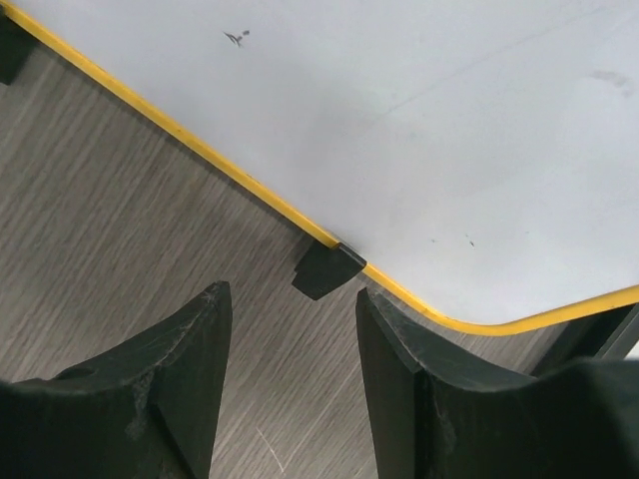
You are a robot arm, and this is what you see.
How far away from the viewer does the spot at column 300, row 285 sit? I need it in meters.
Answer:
approximately 0.189 meters
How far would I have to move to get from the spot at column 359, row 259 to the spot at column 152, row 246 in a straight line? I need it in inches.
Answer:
approximately 3.4 inches
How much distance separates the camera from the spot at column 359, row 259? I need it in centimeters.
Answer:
approximately 16.7 centimeters
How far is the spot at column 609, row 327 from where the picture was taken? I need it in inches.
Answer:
approximately 8.1 inches
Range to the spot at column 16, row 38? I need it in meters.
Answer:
approximately 0.152 meters
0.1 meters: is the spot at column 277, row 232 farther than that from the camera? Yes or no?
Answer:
yes
